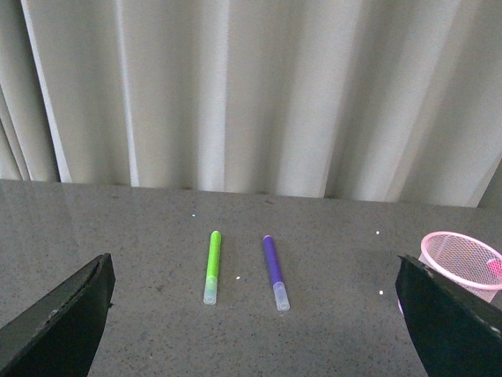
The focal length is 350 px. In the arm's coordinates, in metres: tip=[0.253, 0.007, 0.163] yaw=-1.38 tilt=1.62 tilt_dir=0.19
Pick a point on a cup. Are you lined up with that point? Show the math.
Cup: at (464, 261)
Where the gripper would land if it went straight down: below the image
Gap right in the image ≈ 0.303 m
Gap up in the image ≈ 0.267 m
Image right, in the arm's axes = (cos(yaw), sin(yaw)) = (cos(-1.38), sin(-1.38)) = (0.190, -0.982)
Image up, in the arm's axes = (-sin(yaw), cos(yaw)) = (0.982, 0.190)
Move = gap right * image right + gap up * image up = 0.303 * (0.190, -0.982) + 0.267 * (0.982, 0.190) = (0.320, -0.247) m
Goal = tip + move = (0.253, 0.007) + (0.320, -0.247) = (0.573, -0.240) m
Distance to move = sqrt(0.320^2 + (-0.247)^2) = 0.404 m
Lined up (within 0.02 m)? 0.404 >= 0.02, so no
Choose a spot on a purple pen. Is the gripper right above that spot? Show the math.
Purple pen: at (273, 270)
Where the gripper would land if it went straight down: below the image
Gap right in the image ≈ 0.074 m
Gap up in the image ≈ 0.302 m
Image right, in the arm's axes = (cos(yaw), sin(yaw)) = (cos(-1.38), sin(-1.38)) = (0.190, -0.982)
Image up, in the arm's axes = (-sin(yaw), cos(yaw)) = (0.982, 0.190)
Move = gap right * image right + gap up * image up = 0.074 * (0.190, -0.982) + 0.302 * (0.982, 0.190) = (0.311, -0.015) m
Goal = tip + move = (0.253, 0.007) + (0.311, -0.015) = (0.564, -0.008) m
Distance to move = sqrt(0.311^2 + (-0.015)^2) = 0.311 m
Lined up (within 0.02 m)? 0.311 >= 0.02, so no
